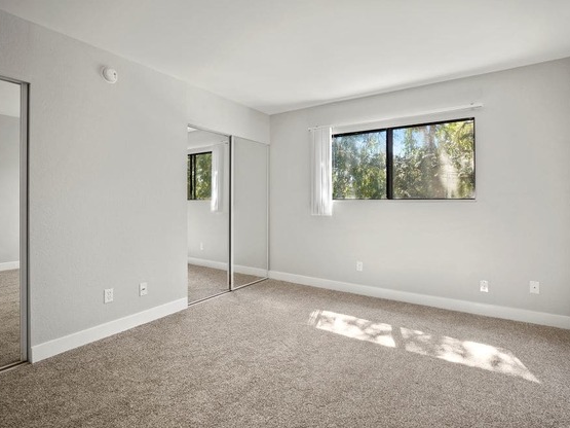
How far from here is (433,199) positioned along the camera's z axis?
3.74 metres

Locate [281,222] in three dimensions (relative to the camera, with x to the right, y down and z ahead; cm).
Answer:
(-5, 13, 496)

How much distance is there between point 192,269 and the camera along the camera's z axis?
13.0ft

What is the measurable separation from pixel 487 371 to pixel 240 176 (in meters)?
3.41

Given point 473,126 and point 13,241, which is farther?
point 473,126

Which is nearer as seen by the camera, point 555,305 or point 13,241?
point 13,241

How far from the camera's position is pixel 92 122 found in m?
2.82

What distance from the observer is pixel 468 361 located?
2.45m

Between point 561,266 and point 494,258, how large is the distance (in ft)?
1.76

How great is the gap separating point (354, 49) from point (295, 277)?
3118 mm

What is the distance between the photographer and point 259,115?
191 inches

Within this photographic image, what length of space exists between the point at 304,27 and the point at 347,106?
1.93 metres

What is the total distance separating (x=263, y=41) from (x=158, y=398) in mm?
2724

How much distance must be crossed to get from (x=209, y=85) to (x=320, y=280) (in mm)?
2895

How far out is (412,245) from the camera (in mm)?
3886

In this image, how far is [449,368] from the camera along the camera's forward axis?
92.0 inches

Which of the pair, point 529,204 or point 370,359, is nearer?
point 370,359

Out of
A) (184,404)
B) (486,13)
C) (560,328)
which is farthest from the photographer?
(560,328)

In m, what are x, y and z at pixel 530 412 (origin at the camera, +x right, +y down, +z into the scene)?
(1.38, 1.12, 1.84)

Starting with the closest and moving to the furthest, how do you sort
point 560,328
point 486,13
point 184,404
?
point 184,404 → point 486,13 → point 560,328

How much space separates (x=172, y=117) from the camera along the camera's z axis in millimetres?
3509

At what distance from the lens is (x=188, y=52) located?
9.67 ft

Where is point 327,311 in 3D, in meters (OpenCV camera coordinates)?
(0.46, 1.06, 3.59)
